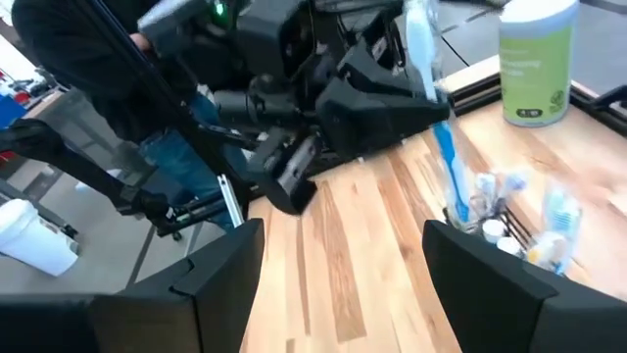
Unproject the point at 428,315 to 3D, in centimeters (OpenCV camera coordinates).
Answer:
(16.4, 19.6, 45.2)

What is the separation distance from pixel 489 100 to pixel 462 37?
7.366ft

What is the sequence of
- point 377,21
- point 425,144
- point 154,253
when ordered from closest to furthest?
point 377,21 → point 425,144 → point 154,253

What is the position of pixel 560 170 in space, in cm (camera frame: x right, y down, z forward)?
(40.9, -1.3, 52.1)

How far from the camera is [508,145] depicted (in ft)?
1.965

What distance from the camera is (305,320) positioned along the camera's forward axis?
0.527 meters

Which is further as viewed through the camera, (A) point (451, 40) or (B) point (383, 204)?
(A) point (451, 40)

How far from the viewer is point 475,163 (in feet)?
1.985

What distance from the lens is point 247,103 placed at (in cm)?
26.5

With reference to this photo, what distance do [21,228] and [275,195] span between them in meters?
3.074

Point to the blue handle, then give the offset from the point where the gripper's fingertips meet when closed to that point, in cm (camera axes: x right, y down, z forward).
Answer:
[447, 147], offset (8.3, -4.0, 11.4)

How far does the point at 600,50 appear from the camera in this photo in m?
1.936

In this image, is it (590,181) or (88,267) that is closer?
(590,181)

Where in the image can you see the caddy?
(509,230)

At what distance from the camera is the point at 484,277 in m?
0.073

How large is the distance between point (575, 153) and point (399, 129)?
0.496 m

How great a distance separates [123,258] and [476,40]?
3.168 meters

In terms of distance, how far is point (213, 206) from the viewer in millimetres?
852

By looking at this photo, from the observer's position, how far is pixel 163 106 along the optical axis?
24.96 inches
